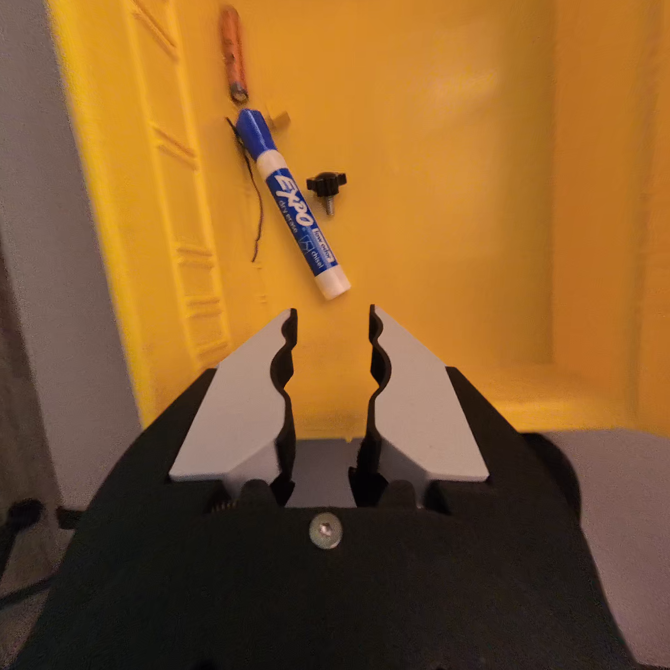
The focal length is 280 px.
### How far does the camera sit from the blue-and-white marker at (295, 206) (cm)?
Its depth is about 16.5 cm.

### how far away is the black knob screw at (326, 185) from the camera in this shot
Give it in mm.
About 161 mm.

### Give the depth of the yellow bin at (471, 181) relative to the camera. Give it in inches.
Somewhere near 6.6 in.

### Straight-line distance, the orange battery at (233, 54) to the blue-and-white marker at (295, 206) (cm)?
Estimated: 9.3 cm.

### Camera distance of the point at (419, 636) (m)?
Estimated at 0.039 m.

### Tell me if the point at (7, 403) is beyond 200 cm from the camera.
no

